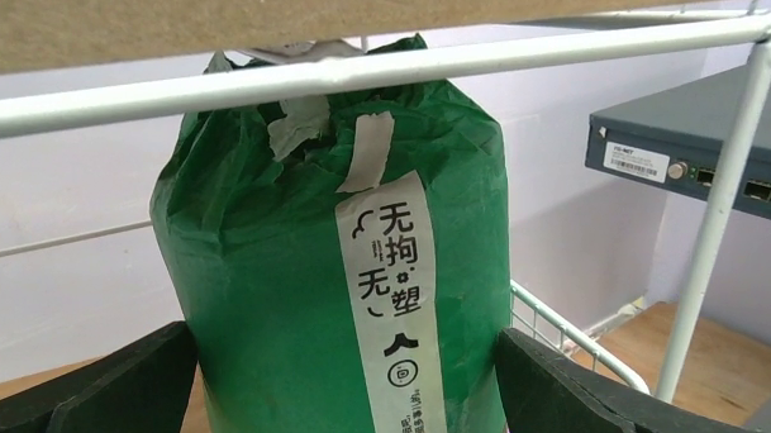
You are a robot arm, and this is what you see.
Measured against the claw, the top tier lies left.
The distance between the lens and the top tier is 46 millimetres.
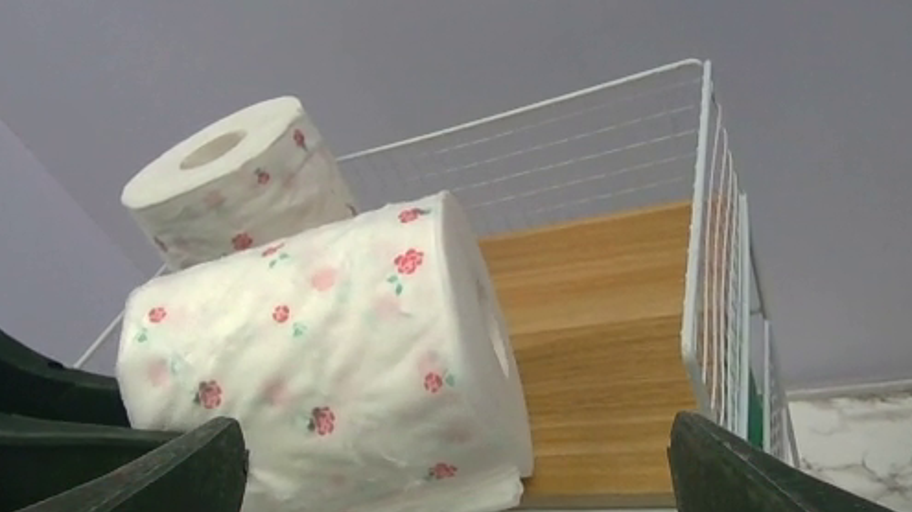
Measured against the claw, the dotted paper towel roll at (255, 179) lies left.
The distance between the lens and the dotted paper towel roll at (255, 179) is 341 millimetres.
